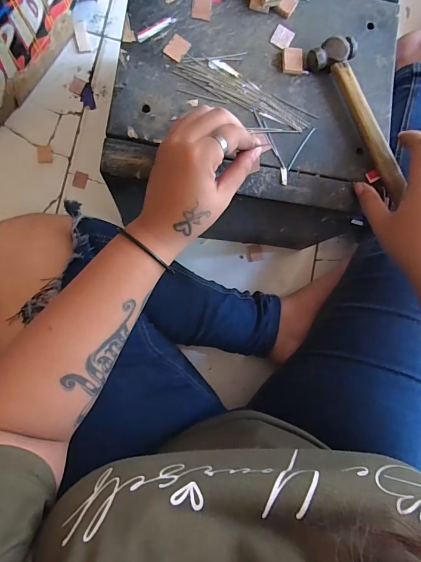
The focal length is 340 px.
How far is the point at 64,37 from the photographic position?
511mm

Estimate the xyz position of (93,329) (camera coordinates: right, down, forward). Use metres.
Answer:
(-0.090, 0.037, 0.260)

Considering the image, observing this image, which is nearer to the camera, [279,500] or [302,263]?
[279,500]

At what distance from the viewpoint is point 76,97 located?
1.714 feet

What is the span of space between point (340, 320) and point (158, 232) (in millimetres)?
249

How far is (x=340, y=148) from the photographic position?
1.123ft

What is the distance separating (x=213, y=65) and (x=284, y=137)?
9.7 centimetres

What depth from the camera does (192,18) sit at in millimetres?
334

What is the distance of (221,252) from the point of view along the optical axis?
1.737 ft

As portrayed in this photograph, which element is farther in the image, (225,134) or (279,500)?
(225,134)

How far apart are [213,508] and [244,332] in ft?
0.919

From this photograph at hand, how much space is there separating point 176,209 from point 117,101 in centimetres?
13.4

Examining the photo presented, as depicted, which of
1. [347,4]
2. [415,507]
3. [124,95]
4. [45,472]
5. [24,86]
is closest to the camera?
[415,507]

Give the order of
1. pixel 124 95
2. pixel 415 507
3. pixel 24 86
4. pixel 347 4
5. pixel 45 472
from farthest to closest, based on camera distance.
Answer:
pixel 24 86
pixel 347 4
pixel 124 95
pixel 45 472
pixel 415 507

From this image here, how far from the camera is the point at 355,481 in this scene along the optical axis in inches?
7.80

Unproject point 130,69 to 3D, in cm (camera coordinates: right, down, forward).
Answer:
(-7.6, -19.9, 32.1)

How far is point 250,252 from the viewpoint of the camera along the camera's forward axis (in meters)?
0.533

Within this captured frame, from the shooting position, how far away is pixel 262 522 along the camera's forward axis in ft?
0.593

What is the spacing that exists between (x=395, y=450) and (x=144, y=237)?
0.335 metres

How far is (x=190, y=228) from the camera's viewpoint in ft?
0.909

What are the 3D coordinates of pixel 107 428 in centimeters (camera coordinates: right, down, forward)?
(-9.7, 13.8, 32.0)

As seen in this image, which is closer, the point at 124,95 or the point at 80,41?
the point at 124,95

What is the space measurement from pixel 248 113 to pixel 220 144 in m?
0.103
